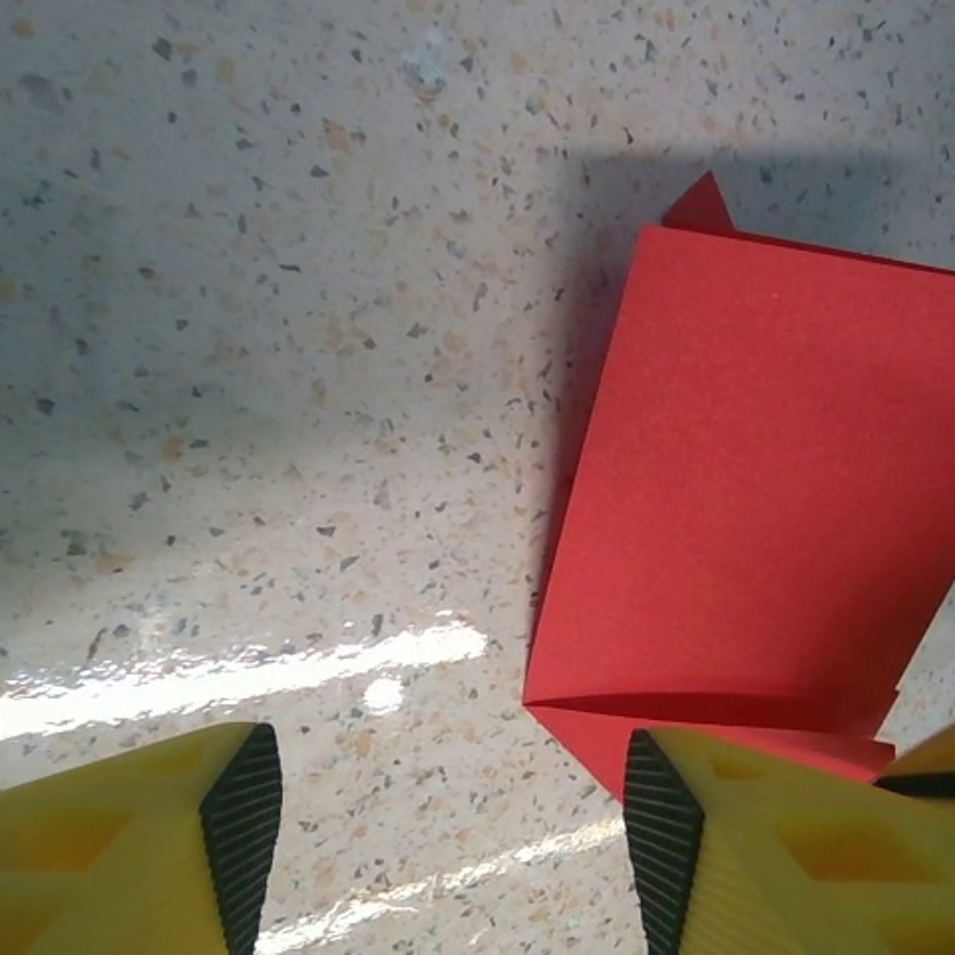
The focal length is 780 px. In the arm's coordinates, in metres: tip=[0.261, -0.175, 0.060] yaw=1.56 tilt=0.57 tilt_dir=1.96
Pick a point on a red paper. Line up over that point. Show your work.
Red paper: pixel (814, 418)
Where the gripper would land: (305, 608)
Error right in the picture: about 0.091 m
Error up in the picture: about 0.030 m
Picture right, in the arm's axes = (cos(yaw), sin(yaw)) = (cos(1.56), sin(1.56)) = (0.011, 1.000)
Picture up, in the arm's axes = (-sin(yaw), cos(yaw)) = (-1.000, 0.011)
Move = error right * picture right + error up * picture up = 0.091 * (0.011, 1.000) + 0.030 * (-1.000, 0.011) = (-0.029, 0.091) m
Target = tip + move = (0.261, -0.175) + (-0.029, 0.091) = (0.232, -0.084) m
Length of the move = sqrt((-0.029)^2 + 0.091^2) = 0.096 m
Lined up to begin with (within 0.02 m)? 0.096 >= 0.02, so no
